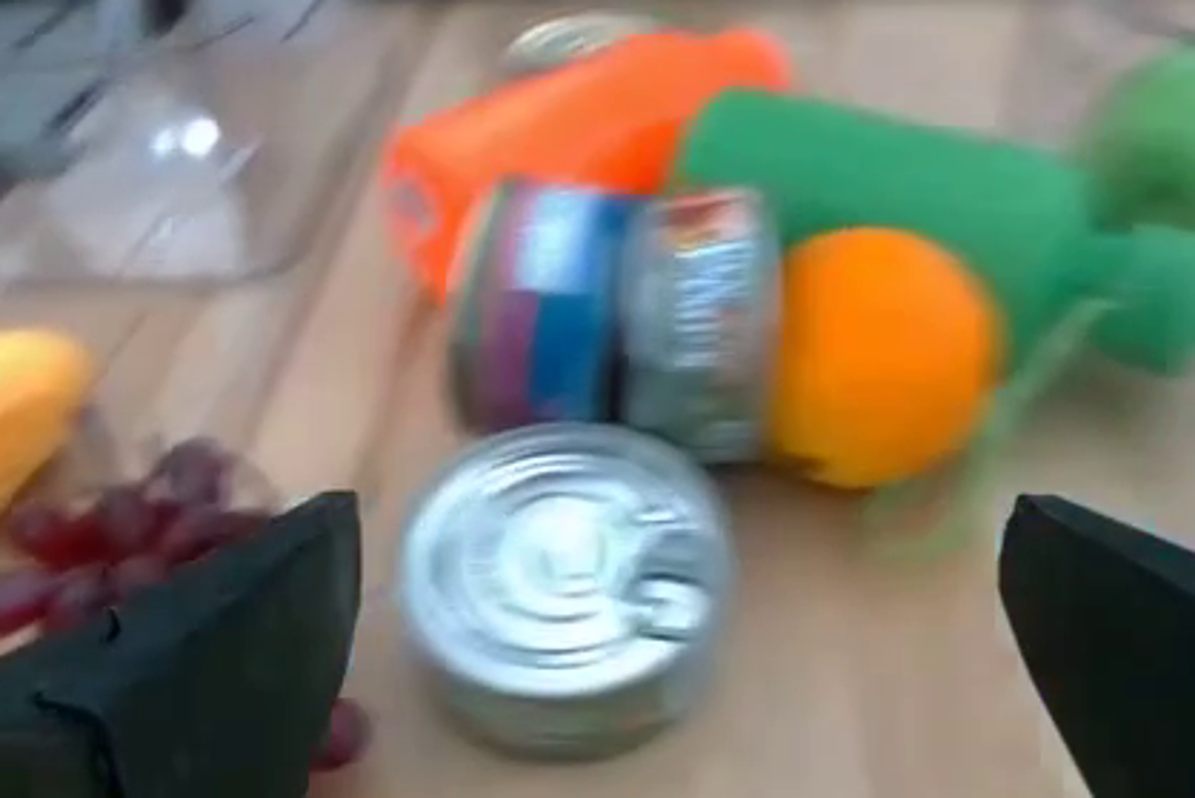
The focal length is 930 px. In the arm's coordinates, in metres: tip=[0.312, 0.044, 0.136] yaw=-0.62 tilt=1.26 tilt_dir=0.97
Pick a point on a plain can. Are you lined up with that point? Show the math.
Plain can: pixel (564, 582)
Going straight down, the gripper lands: below the picture
Gap right in the picture: about -0.023 m
Gap up in the picture: about 0.072 m
Picture right, in the arm's axes = (cos(yaw), sin(yaw)) = (cos(-0.62), sin(-0.62)) = (0.814, -0.581)
Picture up, in the arm's axes = (-sin(yaw), cos(yaw)) = (0.581, 0.814)
Move = gap right * picture right + gap up * picture up = -0.023 * (0.814, -0.581) + 0.072 * (0.581, 0.814) = (0.023, 0.072) m
Target = tip + move = (0.312, 0.044) + (0.023, 0.072) = (0.335, 0.116) m
Distance to move = sqrt(0.023^2 + 0.072^2) = 0.076 m
Lined up (within 0.02 m)? 0.076 >= 0.02, so no
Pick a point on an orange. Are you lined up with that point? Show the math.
Orange: pixel (884, 353)
Going straight down, the gripper lands: below the picture
Gap right in the picture: about 0.064 m
Gap up in the picture: about 0.124 m
Picture right, in the arm's axes = (cos(yaw), sin(yaw)) = (cos(-0.62), sin(-0.62)) = (0.814, -0.581)
Picture up, in the arm's axes = (-sin(yaw), cos(yaw)) = (0.581, 0.814)
Move = gap right * picture right + gap up * picture up = 0.064 * (0.814, -0.581) + 0.124 * (0.581, 0.814) = (0.124, 0.064) m
Target = tip + move = (0.312, 0.044) + (0.124, 0.064) = (0.436, 0.108) m
Distance to move = sqrt(0.124^2 + 0.064^2) = 0.140 m
Lined up (within 0.02 m)? 0.140 >= 0.02, so no
